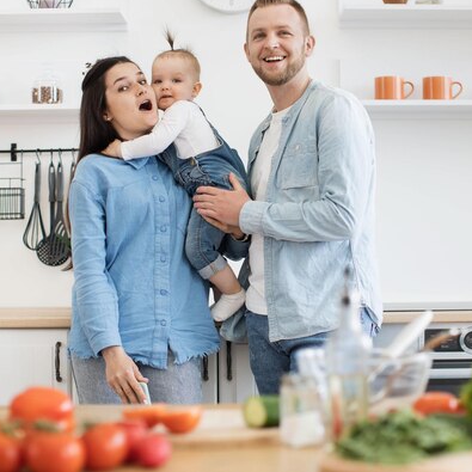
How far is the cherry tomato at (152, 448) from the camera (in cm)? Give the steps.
Endpoints: (154, 432), (154, 468)
Actual size ≈ 5.2 cm
Apparent size = 468 − 432 = 36 px
Focal length ≈ 900 px
Depth = focal length × actual size ÷ apparent size = 900 × 5.2 ÷ 36 = 130.0 cm
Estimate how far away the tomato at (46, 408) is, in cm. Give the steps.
Endpoints: (9, 405), (73, 410)
Actual size ≈ 10.1 cm
Apparent size = √((73 − 9)² + (410 − 405)²) = 64 px
Depth = focal length × actual size ÷ apparent size = 900 × 10.1 ÷ 64 = 142.0 cm
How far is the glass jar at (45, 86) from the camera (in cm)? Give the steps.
Endpoints: (47, 67), (47, 104)
Actual size ≈ 14.3 cm
Apparent size = 104 − 67 = 37 px
Depth = focal length × actual size ÷ apparent size = 900 × 14.3 ÷ 37 = 347.8 cm
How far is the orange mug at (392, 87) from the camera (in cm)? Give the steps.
Endpoints: (374, 87), (414, 87)
Actual size ≈ 15.7 cm
Apparent size = 414 − 374 = 40 px
Depth = focal length × actual size ÷ apparent size = 900 × 15.7 ÷ 40 = 353.2 cm
